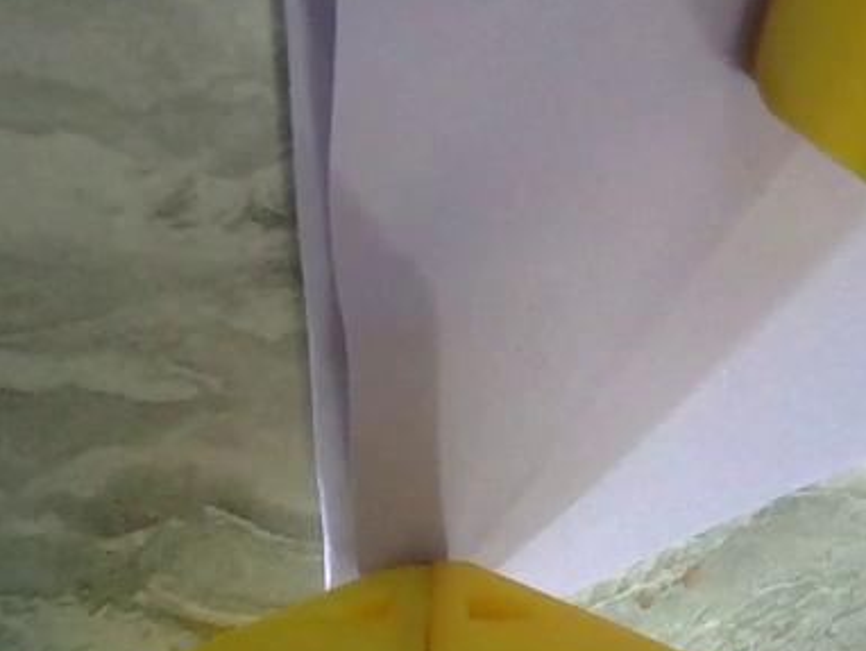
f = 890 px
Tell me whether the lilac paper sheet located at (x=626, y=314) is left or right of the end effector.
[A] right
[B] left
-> [A]
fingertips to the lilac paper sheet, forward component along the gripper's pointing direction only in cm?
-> 0.9 cm.
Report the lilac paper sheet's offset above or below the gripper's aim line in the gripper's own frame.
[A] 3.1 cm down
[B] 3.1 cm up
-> [B]
